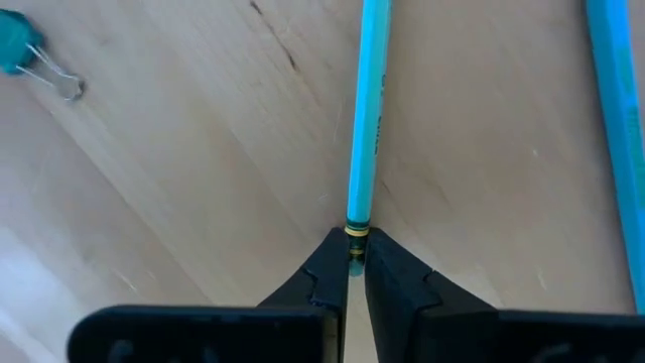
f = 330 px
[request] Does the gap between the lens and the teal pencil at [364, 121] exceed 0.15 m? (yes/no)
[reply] no
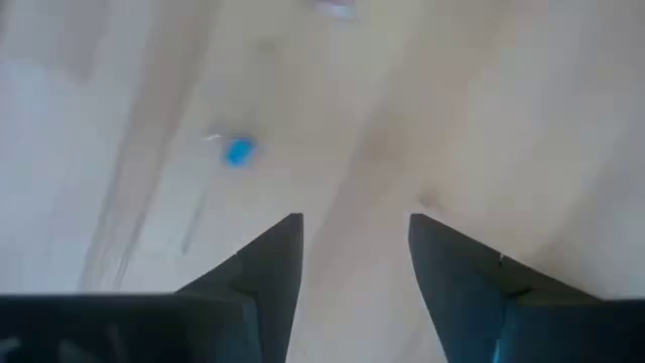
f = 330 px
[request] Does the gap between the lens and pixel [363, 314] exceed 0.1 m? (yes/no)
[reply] yes
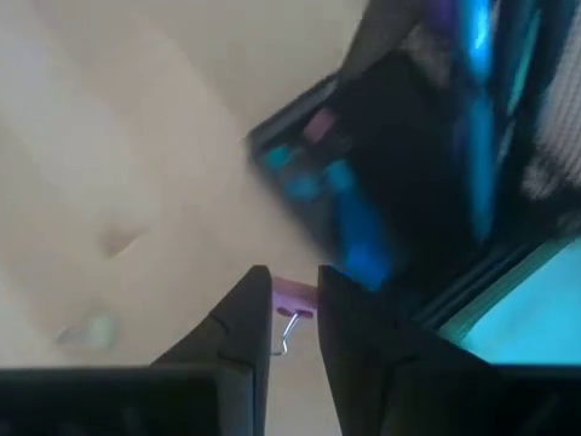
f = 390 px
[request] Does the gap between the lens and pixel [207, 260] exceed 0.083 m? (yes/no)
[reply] yes
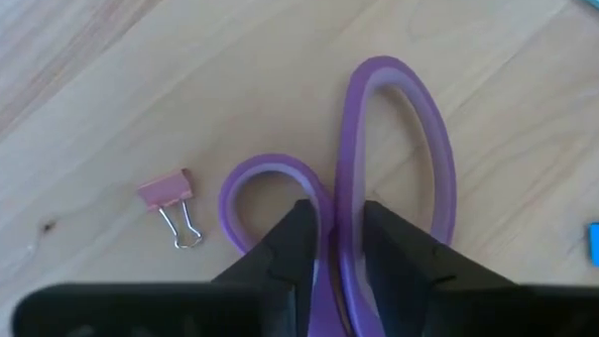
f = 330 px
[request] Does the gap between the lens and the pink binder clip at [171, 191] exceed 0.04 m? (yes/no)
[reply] yes
